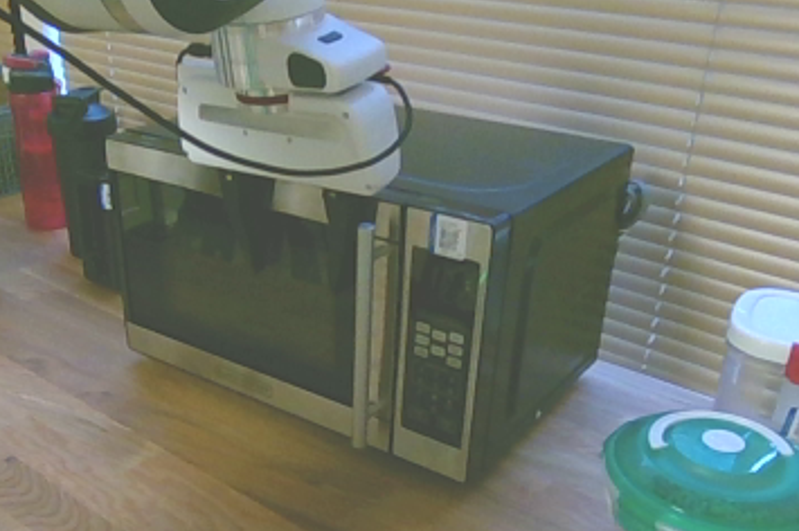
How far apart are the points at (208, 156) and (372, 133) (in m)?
0.174
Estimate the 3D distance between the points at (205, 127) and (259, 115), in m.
0.061
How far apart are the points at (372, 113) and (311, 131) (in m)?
0.055
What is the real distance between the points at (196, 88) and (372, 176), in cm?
17.3
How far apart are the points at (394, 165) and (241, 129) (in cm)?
13.2
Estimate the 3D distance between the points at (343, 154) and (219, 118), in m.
0.122
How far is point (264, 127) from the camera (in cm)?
69.1
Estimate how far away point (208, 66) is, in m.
0.713
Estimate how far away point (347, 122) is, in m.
0.636
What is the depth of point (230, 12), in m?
0.561
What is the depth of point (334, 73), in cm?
60.7
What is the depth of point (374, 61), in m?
0.627
